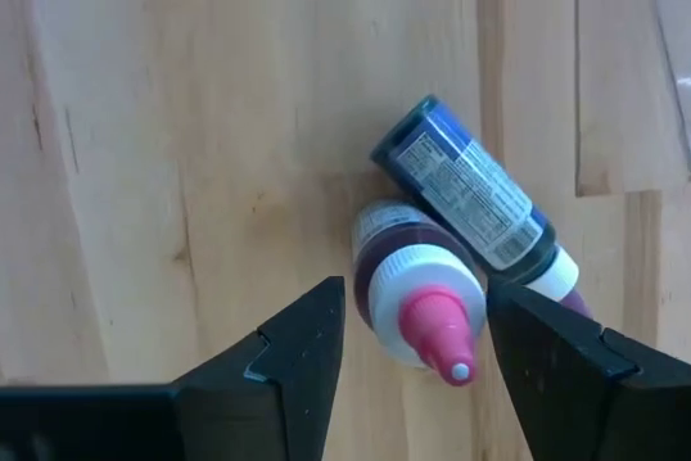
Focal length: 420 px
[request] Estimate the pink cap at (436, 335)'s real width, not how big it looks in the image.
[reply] 1.2 centimeters
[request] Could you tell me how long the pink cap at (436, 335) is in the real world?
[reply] 2.2 centimeters
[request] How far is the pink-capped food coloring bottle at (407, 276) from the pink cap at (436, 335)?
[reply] 1.7 centimeters
